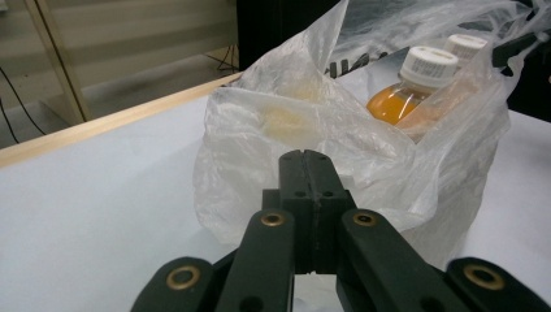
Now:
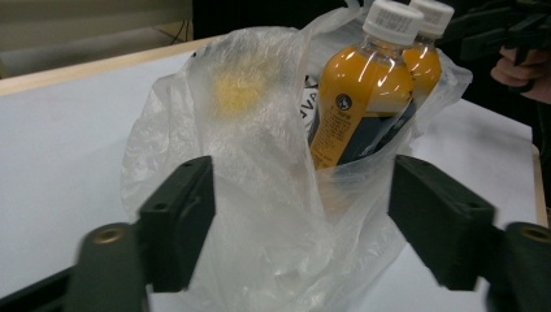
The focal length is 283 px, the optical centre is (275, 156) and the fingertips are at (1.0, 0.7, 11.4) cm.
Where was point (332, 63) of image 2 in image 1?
[373, 101]
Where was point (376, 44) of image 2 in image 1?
[412, 88]
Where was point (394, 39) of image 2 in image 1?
[429, 83]
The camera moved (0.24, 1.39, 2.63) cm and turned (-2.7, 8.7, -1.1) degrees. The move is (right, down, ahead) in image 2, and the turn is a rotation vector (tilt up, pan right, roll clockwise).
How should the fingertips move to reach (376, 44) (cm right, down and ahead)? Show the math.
Match in image 1: (412, 88)
Lens distortion: small
Without the rotation = (412, 88) rotated by (2.7, -8.7, 1.1) degrees = (365, 80)
Disparity in y = 80 - 44 = 36 px
Pixels from centre = 80 - 156 = -76 px
Depth = (focal length × move down - pixels from centre × move ahead) / disparity = (283 × 1.39 - (-76) × 2.63) / 36 = (393.37 - (-199.88)) / 36 = 593.25 / 36 = 16.5 cm
Right of the camera = (x - centre x) × depth / focal length = (376 - 275) × 16.5 / 283 = 5.9 cm
Down from the camera = (y - centre y) × depth / focal length = (44 - 156) × 16.5 / 283 = -6.5 cm
Offset = (right, down, depth) - fingertips = (5.9, -6.5, 16.5) - (1.0, 0.7, 11.4) = (4.9, -7.2, 5.1) cm
Between the fingers? no
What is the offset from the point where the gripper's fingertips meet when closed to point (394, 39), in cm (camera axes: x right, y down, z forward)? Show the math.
Match in image 1: (429, 83)
Lens distortion: small
Without the rotation = (429, 83) rotated by (2.7, -8.7, 1.1) degrees = (380, 76)
Disparity in y = 76 - 39 = 37 px
Pixels from centre = 76 - 156 = -80 px
Depth = (focal length × move down - pixels from centre × move ahead) / disparity = (283 × 1.39 - (-80) × 2.63) / 37 = (393.37 - (-210.4)) / 37 = 603.77 / 37 = 16.3 cm
Right of the camera = (x - centre x) × depth / focal length = (394 - 275) × 16.3 / 283 = 6.9 cm
Down from the camera = (y - centre y) × depth / focal length = (39 - 156) × 16.3 / 283 = -6.7 cm
Offset = (right, down, depth) - fingertips = (6.9, -6.7, 16.3) - (1.0, 0.7, 11.4) = (5.9, -7.4, 4.9) cm
Between the fingers? no
